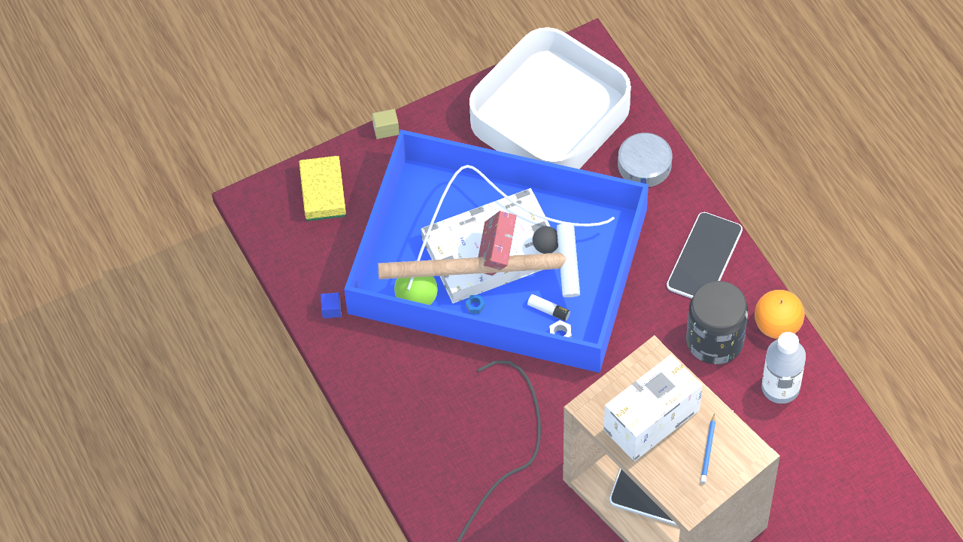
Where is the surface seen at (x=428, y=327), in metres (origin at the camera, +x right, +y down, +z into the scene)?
(-0.081, 0.087, 3.842)

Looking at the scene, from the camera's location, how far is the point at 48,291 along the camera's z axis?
466.0cm

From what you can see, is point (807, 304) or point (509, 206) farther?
point (807, 304)

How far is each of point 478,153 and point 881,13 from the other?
1.312 metres

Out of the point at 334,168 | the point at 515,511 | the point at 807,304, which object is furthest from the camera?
the point at 807,304

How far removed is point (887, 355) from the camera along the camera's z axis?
4.552 m

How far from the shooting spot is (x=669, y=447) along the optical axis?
11.435 feet

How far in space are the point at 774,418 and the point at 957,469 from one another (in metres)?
0.787

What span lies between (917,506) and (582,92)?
879mm

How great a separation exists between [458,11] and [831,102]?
75.3cm

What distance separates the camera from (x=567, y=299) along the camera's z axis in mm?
3876

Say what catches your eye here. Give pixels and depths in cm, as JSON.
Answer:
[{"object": "hammer", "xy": [514, 264], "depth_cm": 382.3}, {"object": "block", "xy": [385, 123], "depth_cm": 400.8}]

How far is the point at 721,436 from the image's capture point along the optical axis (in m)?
3.492

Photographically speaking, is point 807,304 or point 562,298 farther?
point 807,304

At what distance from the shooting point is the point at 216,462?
447.3 centimetres

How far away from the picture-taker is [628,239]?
3.844 m

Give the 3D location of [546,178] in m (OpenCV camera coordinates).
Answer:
(0.102, -0.146, 3.946)

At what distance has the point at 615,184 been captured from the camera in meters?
3.907
